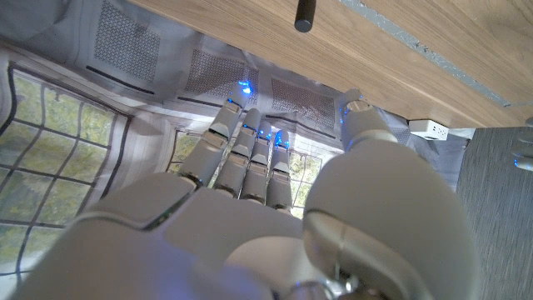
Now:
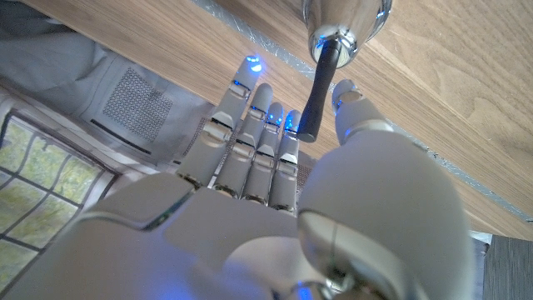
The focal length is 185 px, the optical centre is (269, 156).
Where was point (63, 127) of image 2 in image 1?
[65, 76]
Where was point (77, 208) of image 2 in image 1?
[106, 150]
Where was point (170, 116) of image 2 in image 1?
[161, 52]
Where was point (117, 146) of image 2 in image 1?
[121, 90]
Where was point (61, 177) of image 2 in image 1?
[82, 124]
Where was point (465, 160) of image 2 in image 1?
[452, 49]
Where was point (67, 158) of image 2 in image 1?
[81, 106]
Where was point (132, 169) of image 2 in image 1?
[142, 110]
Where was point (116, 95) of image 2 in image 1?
[101, 35]
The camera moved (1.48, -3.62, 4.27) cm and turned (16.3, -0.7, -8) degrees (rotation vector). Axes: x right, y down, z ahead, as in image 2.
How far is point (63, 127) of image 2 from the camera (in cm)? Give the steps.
Match in image 1: (65, 76)
Lens distortion: small, but non-square pixels can throw off triangulation
Depth by eye ≈ 33.4 cm
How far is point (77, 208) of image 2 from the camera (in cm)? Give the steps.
Match in image 1: (106, 150)
Lens distortion: small
Corrected for the turn = (106, 150) rotated by (-16.3, 0.7, 8) degrees = (106, 180)
Parallax in x = 106 - 77 = 29 px
Pixels from centre = 106 - 269 = -163 px
Depth = (focal length · move right - pixels from centre · move ahead) / parallax = (185 · 1.48 - (-163) · 4.27) / 29 = (273.8 - (-696.01)) / 29 = 969.81 / 29 = 33.4 cm
